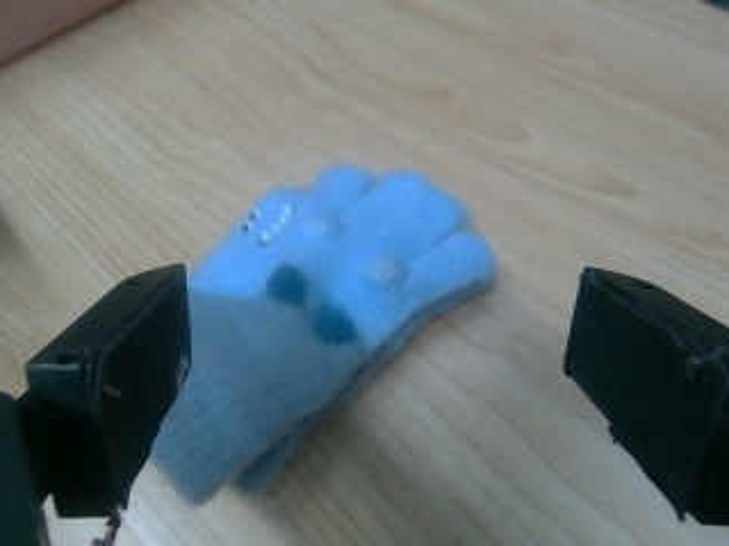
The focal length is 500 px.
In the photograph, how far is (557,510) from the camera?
0.145 metres

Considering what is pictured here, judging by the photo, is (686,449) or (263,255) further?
(263,255)

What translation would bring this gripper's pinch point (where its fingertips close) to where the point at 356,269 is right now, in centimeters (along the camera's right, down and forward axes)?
(-0.4, -0.8, 6.2)

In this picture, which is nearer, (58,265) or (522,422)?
(522,422)

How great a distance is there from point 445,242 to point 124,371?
134mm

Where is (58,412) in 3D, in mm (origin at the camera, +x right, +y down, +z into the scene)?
(-41, 19, 63)

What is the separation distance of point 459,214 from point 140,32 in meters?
0.218

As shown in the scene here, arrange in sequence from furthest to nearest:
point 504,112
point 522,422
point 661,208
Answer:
1. point 504,112
2. point 661,208
3. point 522,422

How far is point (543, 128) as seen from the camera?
0.741ft

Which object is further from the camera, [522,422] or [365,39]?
[365,39]

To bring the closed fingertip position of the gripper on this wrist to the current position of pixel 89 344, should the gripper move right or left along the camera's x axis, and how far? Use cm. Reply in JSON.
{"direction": "left", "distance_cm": 3.9}

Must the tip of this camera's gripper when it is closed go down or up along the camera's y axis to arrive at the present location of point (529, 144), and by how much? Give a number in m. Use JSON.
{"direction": "up", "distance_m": 0.063}

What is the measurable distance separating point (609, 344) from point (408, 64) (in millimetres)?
203

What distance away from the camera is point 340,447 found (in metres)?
0.155

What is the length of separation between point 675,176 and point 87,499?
0.229 m

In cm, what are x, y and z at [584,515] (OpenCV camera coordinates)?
(6.2, 6.9, 14.5)

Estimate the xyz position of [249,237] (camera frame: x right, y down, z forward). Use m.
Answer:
(-0.044, -0.014, 0.188)

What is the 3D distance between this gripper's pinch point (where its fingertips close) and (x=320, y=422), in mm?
63

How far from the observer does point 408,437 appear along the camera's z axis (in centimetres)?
15.6

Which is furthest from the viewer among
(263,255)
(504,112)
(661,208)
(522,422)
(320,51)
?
(320,51)

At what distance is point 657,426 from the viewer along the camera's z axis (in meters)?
0.078

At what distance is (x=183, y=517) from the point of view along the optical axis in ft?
0.473

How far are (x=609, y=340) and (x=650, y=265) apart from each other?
0.386ft

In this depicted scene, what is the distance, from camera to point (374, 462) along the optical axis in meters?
0.152

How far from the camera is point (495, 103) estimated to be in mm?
235

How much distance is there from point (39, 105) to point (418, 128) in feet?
0.636

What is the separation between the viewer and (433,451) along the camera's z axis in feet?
0.505
